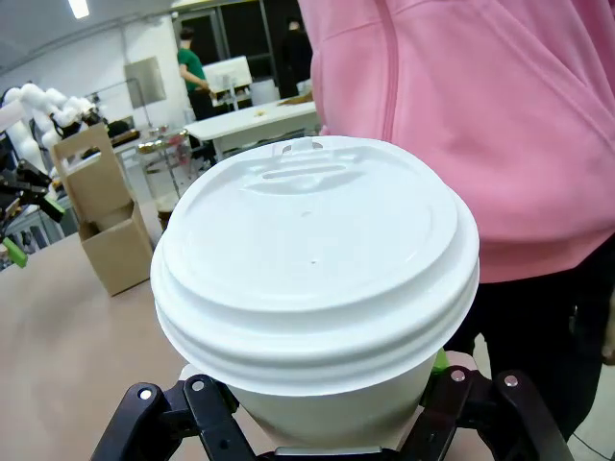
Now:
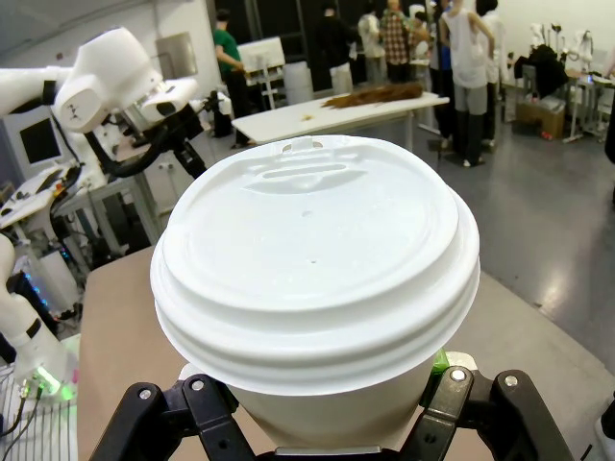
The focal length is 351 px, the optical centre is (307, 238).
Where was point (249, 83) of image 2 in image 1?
[215, 103]
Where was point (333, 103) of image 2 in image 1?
[289, 102]
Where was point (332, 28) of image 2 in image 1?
[297, 42]
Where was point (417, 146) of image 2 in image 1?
hidden
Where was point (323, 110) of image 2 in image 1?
[277, 107]
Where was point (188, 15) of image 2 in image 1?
[156, 39]
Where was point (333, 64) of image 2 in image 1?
[300, 79]
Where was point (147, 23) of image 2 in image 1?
[115, 48]
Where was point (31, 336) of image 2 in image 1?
out of view
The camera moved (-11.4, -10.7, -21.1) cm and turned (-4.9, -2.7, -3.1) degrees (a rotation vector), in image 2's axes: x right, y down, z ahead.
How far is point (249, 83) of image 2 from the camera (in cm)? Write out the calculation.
Same point in image 1: (215, 103)
Lens distortion: too large to triangulate
Estimated depth ≈ 464.6 cm
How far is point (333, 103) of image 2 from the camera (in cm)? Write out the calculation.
Same point in image 1: (289, 102)
Lens distortion: too large to triangulate
Estimated depth ≈ 196.8 cm
